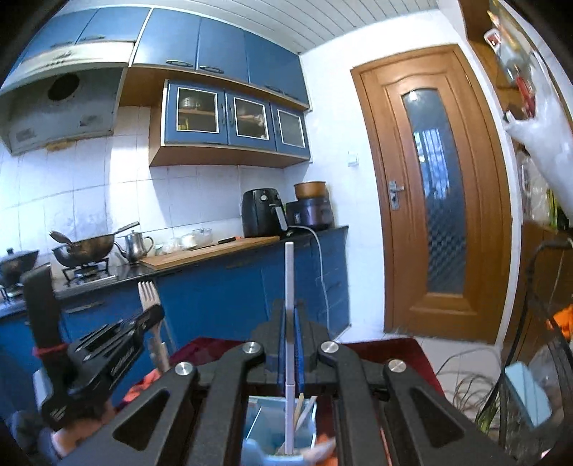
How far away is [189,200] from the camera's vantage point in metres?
1.210

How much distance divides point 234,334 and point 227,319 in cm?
8.4

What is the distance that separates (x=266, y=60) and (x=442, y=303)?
6.577ft

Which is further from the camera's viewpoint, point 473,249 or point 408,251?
point 408,251

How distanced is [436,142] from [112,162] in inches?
72.20

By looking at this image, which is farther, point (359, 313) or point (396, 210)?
point (359, 313)

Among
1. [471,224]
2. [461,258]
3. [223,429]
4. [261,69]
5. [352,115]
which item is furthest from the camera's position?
[352,115]

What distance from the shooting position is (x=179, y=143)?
2.815 feet

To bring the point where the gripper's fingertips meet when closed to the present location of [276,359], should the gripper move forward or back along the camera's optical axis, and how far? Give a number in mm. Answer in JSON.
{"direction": "back", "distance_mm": 52}

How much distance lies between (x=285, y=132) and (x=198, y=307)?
1.228m

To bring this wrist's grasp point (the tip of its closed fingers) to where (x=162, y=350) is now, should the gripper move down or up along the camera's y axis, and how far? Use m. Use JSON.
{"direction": "down", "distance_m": 0.093}

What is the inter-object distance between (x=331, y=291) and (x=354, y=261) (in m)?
0.285

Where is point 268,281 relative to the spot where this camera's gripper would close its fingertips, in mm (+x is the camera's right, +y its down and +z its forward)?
(-87, 117, 884)

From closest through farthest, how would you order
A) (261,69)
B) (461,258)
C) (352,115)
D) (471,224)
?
(471,224) → (461,258) → (261,69) → (352,115)

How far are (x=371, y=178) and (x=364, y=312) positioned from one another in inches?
37.53

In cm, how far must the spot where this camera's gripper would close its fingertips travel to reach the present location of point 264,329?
3.6

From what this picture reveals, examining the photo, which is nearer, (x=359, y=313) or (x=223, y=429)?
(x=223, y=429)

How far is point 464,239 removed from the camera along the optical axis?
3.174ft

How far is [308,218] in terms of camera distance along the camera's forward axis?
1396mm

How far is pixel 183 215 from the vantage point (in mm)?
1185

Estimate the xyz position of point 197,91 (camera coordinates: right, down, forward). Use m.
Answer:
(-0.483, -0.842, 0.883)

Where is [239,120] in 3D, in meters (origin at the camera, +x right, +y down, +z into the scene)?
(-0.275, -0.744, 1.097)

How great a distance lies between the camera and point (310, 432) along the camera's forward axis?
0.606ft

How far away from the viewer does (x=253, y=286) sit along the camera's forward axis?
3.108 feet

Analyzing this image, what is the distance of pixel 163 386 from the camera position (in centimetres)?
5.6

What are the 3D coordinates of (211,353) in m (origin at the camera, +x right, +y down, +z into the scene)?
(-0.184, 0.253, 0.465)

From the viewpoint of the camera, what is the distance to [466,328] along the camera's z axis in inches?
38.34
